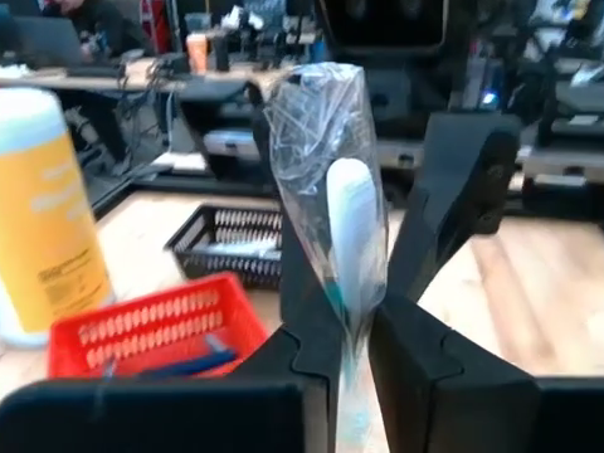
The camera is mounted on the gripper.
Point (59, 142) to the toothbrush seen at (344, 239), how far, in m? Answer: Approximately 0.340 meters
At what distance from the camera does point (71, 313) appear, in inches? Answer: Approximately 15.2 inches
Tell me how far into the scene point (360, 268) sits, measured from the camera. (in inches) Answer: Approximately 3.4 inches
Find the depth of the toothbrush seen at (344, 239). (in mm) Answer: Approximately 86 millimeters
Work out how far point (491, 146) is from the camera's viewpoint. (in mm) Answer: Approximately 134 millimeters
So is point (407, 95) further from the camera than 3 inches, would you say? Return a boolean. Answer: True
